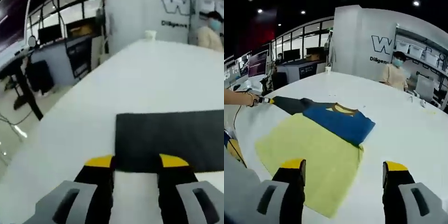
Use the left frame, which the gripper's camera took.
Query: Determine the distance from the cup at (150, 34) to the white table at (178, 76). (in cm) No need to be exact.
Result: 51 cm
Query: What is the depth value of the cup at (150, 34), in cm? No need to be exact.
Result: 59 cm
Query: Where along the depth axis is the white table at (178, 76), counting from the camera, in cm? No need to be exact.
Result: 26 cm
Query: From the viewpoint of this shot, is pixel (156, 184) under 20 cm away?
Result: yes
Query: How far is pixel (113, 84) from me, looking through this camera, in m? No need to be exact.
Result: 0.26 m
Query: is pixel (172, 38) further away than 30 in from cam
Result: yes
